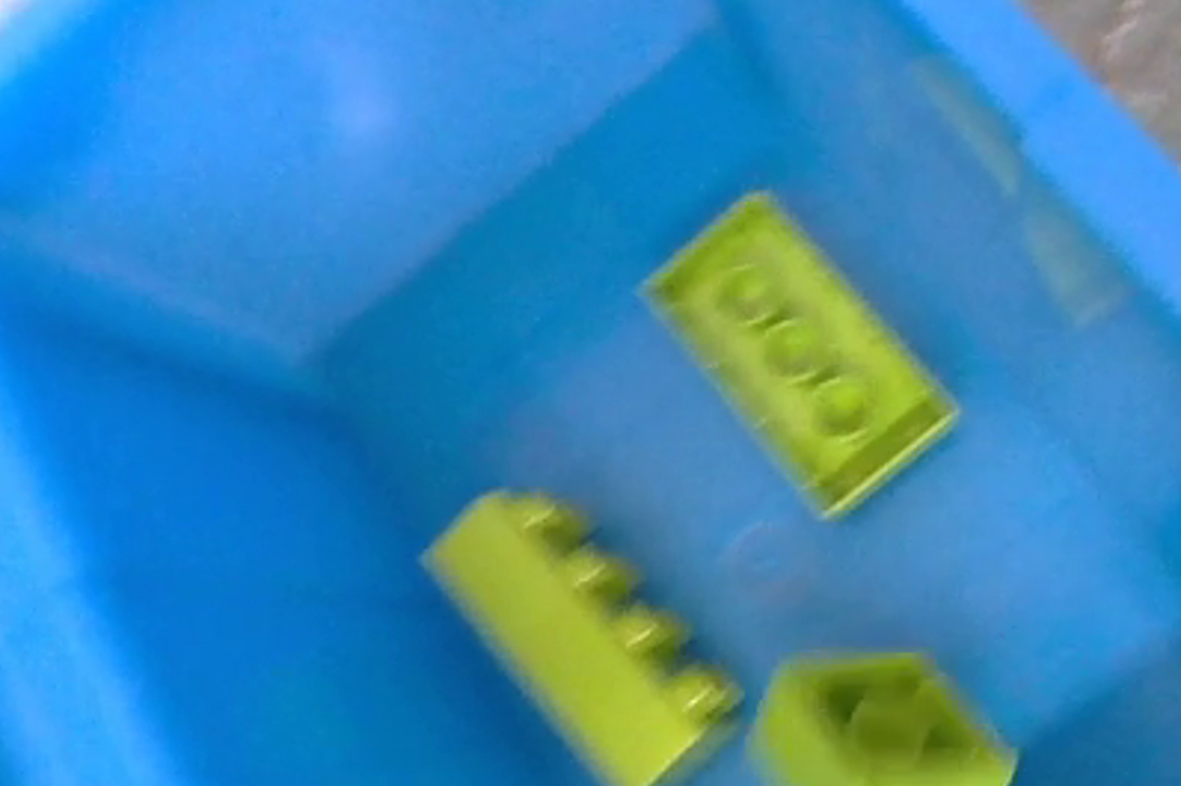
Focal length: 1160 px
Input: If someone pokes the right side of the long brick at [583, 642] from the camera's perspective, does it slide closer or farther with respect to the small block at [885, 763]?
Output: farther
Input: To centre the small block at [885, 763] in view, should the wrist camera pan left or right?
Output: right
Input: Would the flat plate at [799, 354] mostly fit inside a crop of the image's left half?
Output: no
